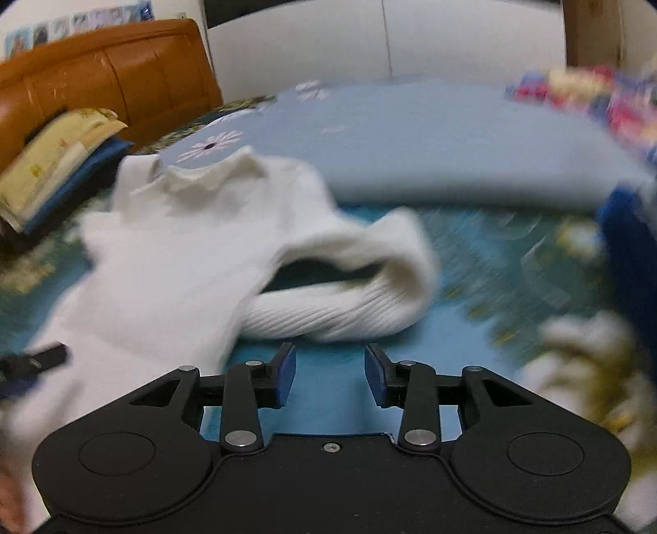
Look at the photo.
(1) 400 millimetres — is point (292, 271) closer than that to the camera?
1: No
2: Yes
Solution: 2
(2) Figure out whether point (265, 188) or point (518, 114) is nearer the camera.
1: point (265, 188)
2: point (518, 114)
Solution: 1
(3) Depth to point (166, 248), please.
1: 77 millimetres
2: 163 millimetres
3: 343 millimetres
Solution: 3
